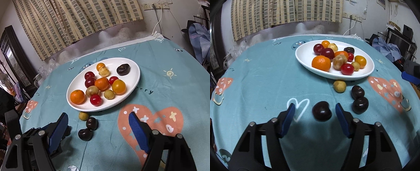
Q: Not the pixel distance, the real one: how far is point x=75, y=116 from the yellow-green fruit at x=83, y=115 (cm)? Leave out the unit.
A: 4.6
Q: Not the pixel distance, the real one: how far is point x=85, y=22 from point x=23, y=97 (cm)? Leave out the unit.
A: 184.1
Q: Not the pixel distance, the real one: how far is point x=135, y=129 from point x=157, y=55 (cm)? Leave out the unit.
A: 32.5
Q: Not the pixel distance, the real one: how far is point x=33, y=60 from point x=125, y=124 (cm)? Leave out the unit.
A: 175.6
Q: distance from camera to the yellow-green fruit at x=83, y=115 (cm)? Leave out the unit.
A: 23.0
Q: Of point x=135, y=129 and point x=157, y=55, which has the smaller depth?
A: point x=135, y=129
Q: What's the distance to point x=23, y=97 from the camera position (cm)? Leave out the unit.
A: 138.0
